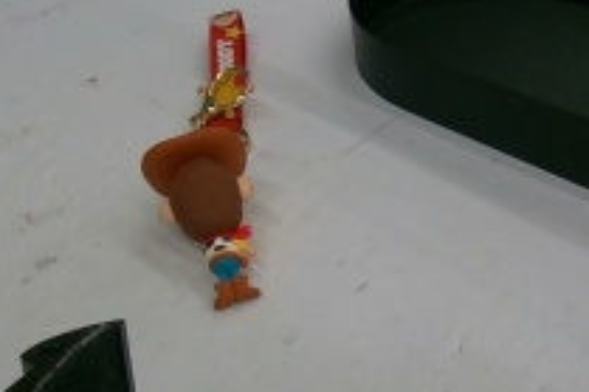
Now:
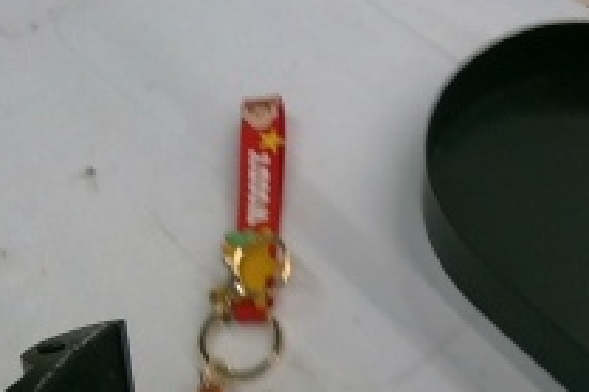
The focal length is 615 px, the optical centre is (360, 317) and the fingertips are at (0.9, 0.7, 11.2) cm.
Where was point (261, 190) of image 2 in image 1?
[228, 61]
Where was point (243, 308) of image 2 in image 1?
[217, 120]
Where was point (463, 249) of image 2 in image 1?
[387, 50]
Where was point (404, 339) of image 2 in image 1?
[347, 132]
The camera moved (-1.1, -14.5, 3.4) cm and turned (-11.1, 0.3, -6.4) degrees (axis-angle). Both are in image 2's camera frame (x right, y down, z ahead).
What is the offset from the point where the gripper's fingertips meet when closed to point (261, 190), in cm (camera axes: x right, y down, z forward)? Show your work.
Same point in image 1: (228, 61)
Lens distortion: small
Corrected for the turn = (228, 61) rotated by (11.1, -0.3, 6.4) degrees = (249, -109)
Disparity in y = -109 - 190 = -299 px
Pixels from centre = -109 - 317 = -426 px
Depth = (focal length × move down - pixels from centre × move ahead) / disparity = (615 × (-14.5) - (-426) × 3.4) / (-299) = (-8917.5 - (-1448.4)) / (-299) = -7469.1 / (-299) = 25.0 cm
Right of the camera = (x - centre x) × depth / focal length = (261 - 360) × 25.0 / 615 = -4.0 cm
Down from the camera = (y - centre y) × depth / focal length = (190 - 317) × 25.0 / 615 = -5.2 cm
From the fingertips = (right, down, depth) - fingertips = (-4.0, -5.2, 25.0) - (0.9, 0.7, 11.2) = (-4.9, -5.9, 13.8) cm
Between the fingers? no
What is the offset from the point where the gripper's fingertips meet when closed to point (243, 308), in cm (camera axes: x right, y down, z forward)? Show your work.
Same point in image 1: (217, 120)
Lens distortion: small
Corrected for the turn = (217, 120) rotated by (11.1, -0.3, 6.4) degrees = (233, -39)
Disparity in y = -39 - 308 = -347 px
Pixels from centre = -39 - 317 = -356 px
Depth = (focal length × move down - pixels from centre × move ahead) / disparity = (615 × (-14.5) - (-356) × 3.4) / (-347) = (-8917.5 - (-1210.4)) / (-347) = -7707.1 / (-347) = 22.2 cm
Right of the camera = (x - centre x) × depth / focal length = (243 - 360) × 22.2 / 615 = -4.2 cm
Down from the camera = (y - centre y) × depth / focal length = (308 - 317) × 22.2 / 615 = -0.3 cm
From the fingertips = (right, down, depth) - fingertips = (-4.2, -0.3, 22.2) - (0.9, 0.7, 11.2) = (-5.1, -1.0, 11.0) cm
Between the fingers? no
